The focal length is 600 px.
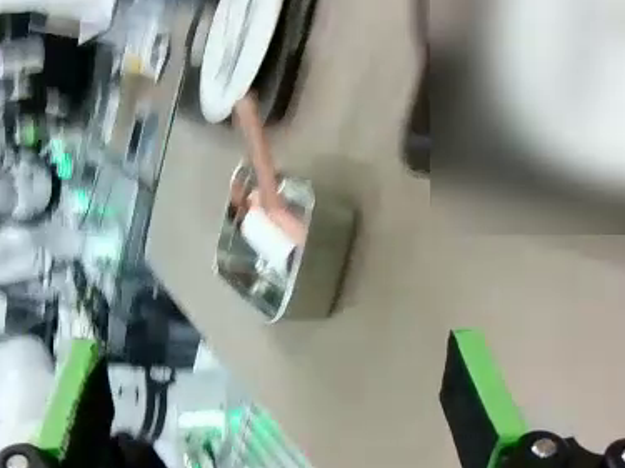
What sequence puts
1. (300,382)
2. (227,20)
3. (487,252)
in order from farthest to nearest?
1. (227,20)
2. (300,382)
3. (487,252)

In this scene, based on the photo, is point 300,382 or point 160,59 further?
point 160,59

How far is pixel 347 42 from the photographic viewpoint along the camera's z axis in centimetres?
59.2

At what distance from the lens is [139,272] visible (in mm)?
2085

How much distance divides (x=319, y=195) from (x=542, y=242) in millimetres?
203

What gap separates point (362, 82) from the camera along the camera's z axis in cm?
55.6

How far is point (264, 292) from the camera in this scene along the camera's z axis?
61.5 centimetres

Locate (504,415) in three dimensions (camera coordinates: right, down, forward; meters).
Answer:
(0.039, 0.037, 0.115)

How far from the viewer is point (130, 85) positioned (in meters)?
2.398

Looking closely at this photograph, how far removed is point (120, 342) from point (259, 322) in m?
1.657

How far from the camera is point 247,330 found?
2.251 feet

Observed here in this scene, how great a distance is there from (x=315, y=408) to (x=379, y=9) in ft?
1.249

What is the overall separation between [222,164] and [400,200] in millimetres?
411

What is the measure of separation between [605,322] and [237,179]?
431mm

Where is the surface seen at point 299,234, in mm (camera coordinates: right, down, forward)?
(-11, 0, 522)

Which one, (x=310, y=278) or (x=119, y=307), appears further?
(x=119, y=307)

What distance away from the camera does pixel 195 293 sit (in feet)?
2.778

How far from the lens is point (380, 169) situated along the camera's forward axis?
1.676 feet

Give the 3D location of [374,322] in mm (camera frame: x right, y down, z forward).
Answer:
(50, 72, 488)

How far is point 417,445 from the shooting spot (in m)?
0.415

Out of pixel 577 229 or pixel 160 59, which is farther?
pixel 160 59

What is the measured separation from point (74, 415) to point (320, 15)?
611 millimetres

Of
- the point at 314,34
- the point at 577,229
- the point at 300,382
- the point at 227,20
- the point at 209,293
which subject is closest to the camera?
the point at 577,229
